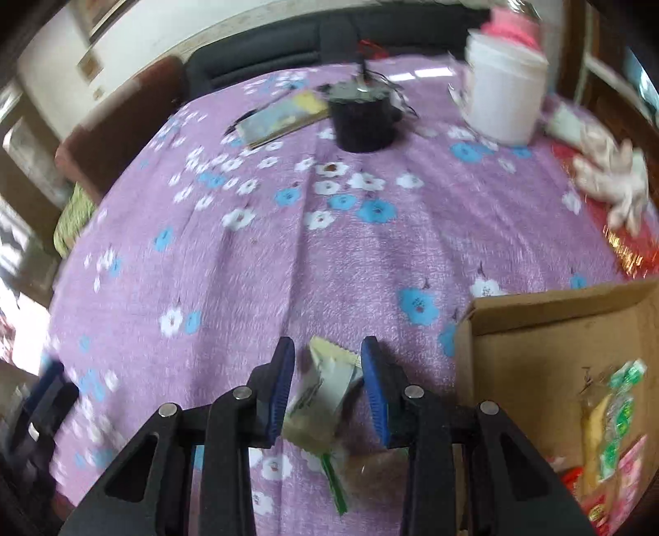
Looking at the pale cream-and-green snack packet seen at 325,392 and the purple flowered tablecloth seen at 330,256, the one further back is the purple flowered tablecloth.
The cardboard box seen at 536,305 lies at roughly 0.087 metres from the camera.
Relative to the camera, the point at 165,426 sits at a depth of 0.055 metres.
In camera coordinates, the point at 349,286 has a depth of 0.145 metres.
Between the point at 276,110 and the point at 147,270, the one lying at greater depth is the point at 276,110.
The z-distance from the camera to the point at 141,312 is 0.172 metres.
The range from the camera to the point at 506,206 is 0.150 metres.
